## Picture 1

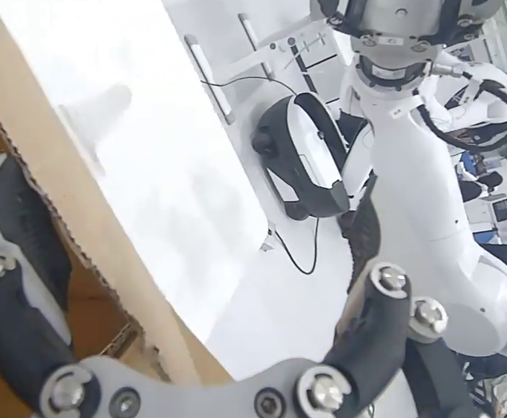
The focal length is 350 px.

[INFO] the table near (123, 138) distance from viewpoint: 0.417 meters
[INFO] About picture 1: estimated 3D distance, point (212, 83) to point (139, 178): 1.452 meters
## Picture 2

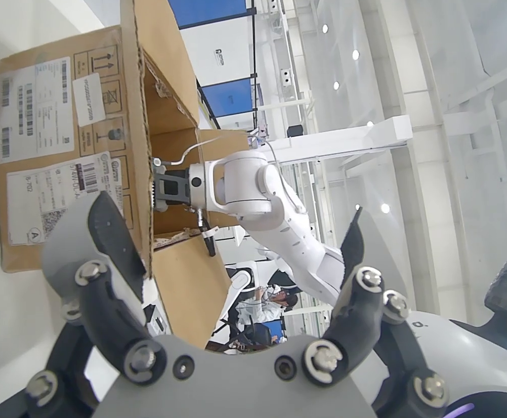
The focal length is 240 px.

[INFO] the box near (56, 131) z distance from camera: 0.219 meters
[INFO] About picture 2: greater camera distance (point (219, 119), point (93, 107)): point (219, 119)
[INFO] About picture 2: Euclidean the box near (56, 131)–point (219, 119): 5.539 meters
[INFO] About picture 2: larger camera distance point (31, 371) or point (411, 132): point (411, 132)
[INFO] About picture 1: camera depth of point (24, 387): 0.060 meters
